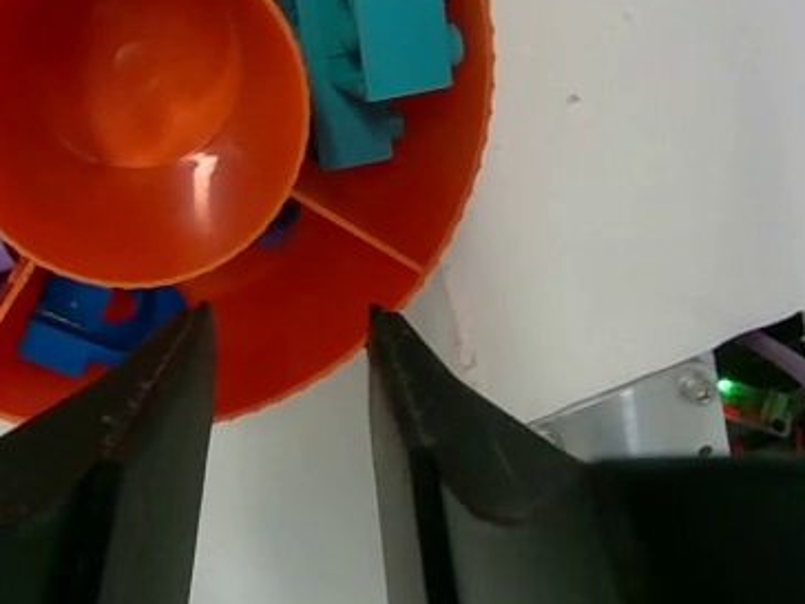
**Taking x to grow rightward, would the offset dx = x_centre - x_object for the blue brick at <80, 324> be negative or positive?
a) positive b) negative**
a

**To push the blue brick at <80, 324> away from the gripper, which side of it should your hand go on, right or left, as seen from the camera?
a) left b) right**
b

